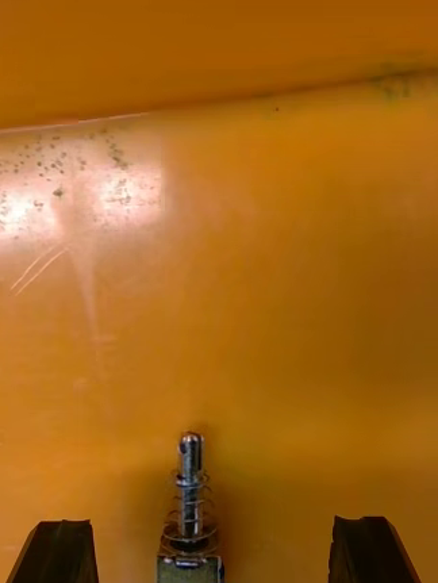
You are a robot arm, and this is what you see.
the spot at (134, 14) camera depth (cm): 7.6
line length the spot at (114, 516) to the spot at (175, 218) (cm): 7.2
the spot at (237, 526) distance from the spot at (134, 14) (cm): 11.0
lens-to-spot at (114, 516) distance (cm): 12.7
